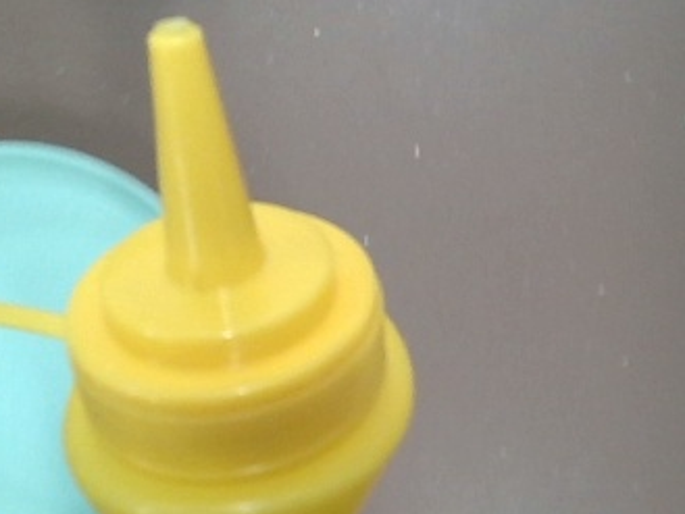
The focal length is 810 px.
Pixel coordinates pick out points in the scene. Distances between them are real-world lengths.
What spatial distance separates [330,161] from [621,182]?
0.134 metres

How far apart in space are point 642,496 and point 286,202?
222 millimetres

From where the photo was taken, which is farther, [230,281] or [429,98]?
[429,98]

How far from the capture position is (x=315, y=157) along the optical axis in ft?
1.198

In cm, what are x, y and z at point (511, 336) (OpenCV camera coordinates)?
(7.9, 3.7, 37.7)

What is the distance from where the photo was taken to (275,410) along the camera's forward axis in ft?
0.277

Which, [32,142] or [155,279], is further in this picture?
[32,142]

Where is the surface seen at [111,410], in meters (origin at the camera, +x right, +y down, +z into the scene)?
(-0.025, 0.016, 0.085)

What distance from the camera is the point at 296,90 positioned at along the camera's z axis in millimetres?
362

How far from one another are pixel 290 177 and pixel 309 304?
0.282 m

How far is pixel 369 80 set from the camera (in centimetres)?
36.2

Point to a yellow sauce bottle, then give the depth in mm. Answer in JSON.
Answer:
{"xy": [232, 390], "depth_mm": 82}

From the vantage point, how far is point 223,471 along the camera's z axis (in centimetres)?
8.7

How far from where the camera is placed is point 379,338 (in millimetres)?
94

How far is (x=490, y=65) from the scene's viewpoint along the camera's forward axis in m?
0.362

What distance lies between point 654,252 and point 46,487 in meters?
0.304

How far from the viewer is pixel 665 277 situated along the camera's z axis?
0.375 m
